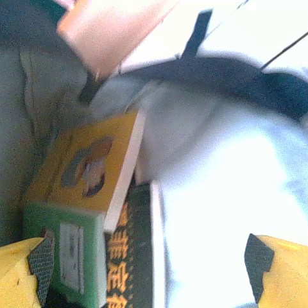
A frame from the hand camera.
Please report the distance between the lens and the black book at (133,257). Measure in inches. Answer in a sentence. The z-distance from the camera to the black book at (133,257) is 10.2 inches.
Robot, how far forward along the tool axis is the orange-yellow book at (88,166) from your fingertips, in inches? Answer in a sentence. In the pointing direction, the distance still to close between the jaws and the orange-yellow book at (88,166) is 8.5 inches.
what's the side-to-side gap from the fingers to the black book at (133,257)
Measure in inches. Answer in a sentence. Lining my fingers up with the black book at (133,257) takes a sideways move of 0.5 inches left.
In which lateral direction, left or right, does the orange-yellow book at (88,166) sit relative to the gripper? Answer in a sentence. Compared with the jaws, the orange-yellow book at (88,166) is off to the left.
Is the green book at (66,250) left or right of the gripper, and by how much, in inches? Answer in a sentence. Taken left-right from the claw, the green book at (66,250) is located 3.5 inches left.
